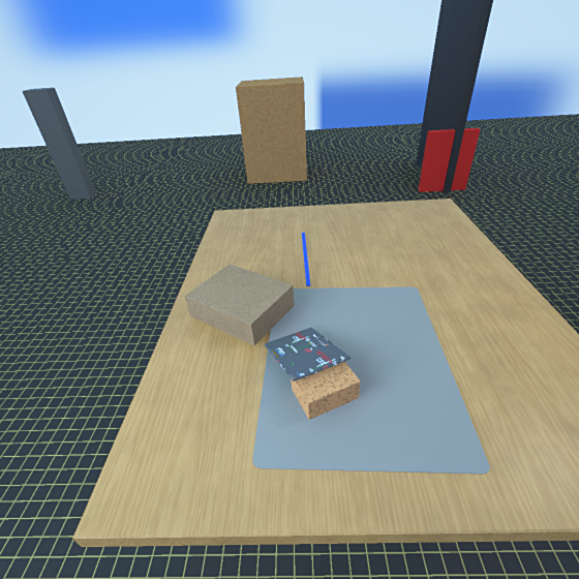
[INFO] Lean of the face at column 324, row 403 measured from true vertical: 0°
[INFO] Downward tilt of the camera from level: 36°
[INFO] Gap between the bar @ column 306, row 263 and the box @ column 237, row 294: 0.070 meters
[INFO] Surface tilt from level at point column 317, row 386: 0°
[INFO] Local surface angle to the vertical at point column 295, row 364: 70°
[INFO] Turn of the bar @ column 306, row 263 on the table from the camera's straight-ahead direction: 2°
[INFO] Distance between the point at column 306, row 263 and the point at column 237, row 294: 0.227 meters
